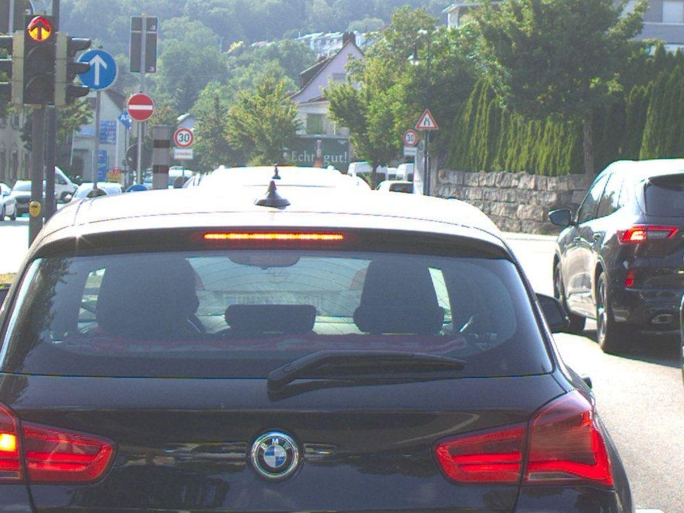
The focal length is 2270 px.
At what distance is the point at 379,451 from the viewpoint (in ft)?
16.1

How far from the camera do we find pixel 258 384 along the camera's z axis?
5020mm

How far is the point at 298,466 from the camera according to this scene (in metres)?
4.66

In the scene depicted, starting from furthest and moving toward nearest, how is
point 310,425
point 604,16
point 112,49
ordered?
point 604,16
point 112,49
point 310,425

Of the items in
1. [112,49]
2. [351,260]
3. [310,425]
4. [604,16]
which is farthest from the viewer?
[604,16]

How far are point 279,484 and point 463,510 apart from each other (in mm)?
405

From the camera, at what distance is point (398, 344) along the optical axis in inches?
219

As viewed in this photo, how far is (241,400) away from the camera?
497cm

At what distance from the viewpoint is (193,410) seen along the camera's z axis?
4.87 metres

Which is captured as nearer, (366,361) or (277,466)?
(277,466)

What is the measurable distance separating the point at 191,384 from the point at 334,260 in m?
0.54

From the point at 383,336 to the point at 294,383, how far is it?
0.58 meters

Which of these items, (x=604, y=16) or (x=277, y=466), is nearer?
(x=277, y=466)

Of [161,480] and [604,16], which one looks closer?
[161,480]

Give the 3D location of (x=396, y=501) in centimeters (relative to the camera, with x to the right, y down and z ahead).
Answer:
(12, 52, 487)

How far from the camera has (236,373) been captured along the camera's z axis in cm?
510

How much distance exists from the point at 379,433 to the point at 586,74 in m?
57.4

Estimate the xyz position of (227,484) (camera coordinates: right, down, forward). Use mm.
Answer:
(-245, 485, 4860)

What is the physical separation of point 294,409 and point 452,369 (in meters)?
0.62

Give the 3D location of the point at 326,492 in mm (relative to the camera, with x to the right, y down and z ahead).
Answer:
(-32, 504, 4889)

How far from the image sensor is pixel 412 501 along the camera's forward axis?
193 inches

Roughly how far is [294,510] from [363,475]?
16 centimetres

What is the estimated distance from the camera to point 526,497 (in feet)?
16.4
